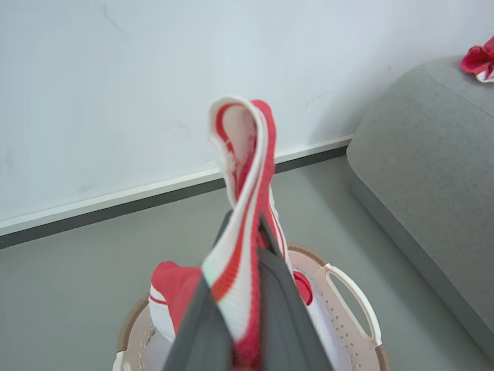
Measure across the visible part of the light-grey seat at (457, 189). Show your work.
Real size ≈ 45.8 cm
Edge pixels: (457, 57), (457, 317)
Size in pixels = 317 - 57 = 260 px
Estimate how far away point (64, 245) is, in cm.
50.7
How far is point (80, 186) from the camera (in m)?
0.471
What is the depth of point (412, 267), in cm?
53.9
